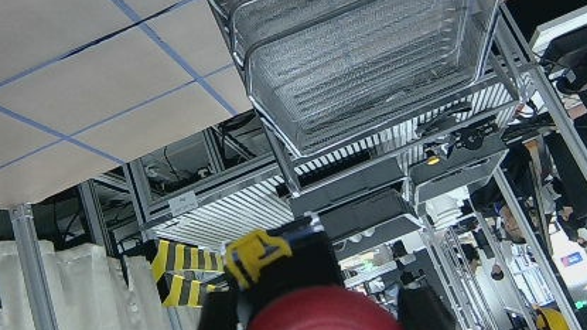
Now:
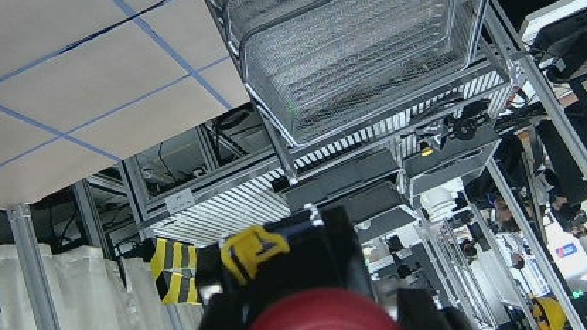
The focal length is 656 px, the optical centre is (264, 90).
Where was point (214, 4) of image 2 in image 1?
[220, 13]
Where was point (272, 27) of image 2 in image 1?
[277, 40]
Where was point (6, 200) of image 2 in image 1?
[8, 200]
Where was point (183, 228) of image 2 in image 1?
[185, 230]
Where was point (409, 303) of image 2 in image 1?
on the gripper
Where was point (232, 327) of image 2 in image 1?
on the gripper
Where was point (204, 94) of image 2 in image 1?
[209, 100]
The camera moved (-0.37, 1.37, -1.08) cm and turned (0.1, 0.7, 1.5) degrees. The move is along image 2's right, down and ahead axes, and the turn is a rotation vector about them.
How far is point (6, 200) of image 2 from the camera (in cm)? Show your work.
Match in image 1: (8, 200)
Lens distortion: small
Corrected for the turn = (8, 200) rotated by (-0.1, -0.7, -1.5) degrees = (2, 209)
Parallax in y = 209 - 200 = 9 px, too small to triangulate
Depth by eye ≈ 125.5 cm
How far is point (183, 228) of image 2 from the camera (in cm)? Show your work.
Match in image 1: (185, 230)
Lens distortion: small
Corrected for the turn = (185, 230) rotated by (-0.1, -0.7, -1.5) degrees = (181, 234)
Parallax in y = 234 - 228 = 6 px, too small to triangulate
Depth by eye ≈ 208.2 cm
